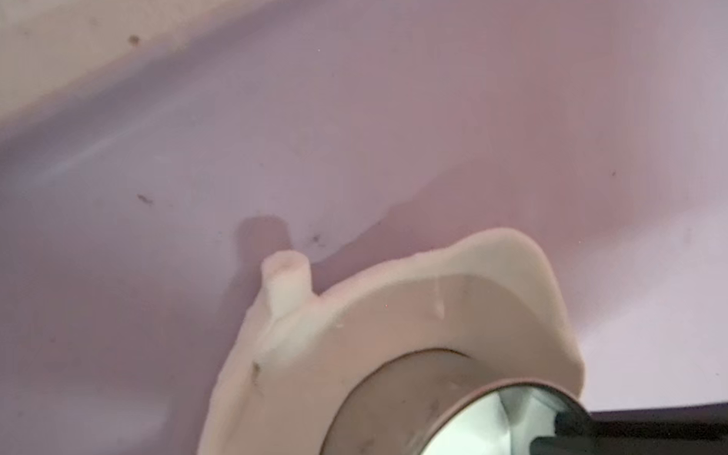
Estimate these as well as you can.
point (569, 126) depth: 143 millimetres.
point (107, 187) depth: 92 millimetres.
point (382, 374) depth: 112 millimetres.
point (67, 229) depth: 90 millimetres.
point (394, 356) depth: 114 millimetres.
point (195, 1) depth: 97 millimetres.
